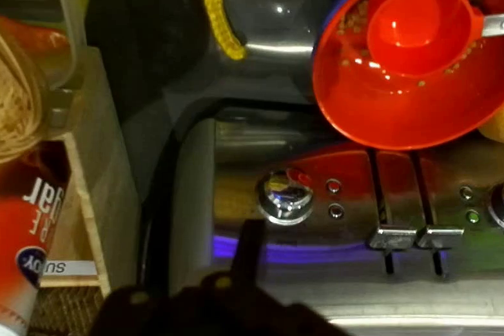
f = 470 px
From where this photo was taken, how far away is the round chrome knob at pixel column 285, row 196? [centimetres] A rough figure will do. 29 centimetres
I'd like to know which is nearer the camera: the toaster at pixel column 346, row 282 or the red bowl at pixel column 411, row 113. the toaster
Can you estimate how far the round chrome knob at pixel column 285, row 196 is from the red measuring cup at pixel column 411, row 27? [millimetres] 135 millimetres
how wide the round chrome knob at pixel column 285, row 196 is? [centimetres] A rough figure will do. 3 centimetres
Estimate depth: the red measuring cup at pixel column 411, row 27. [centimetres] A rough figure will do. 30 centimetres
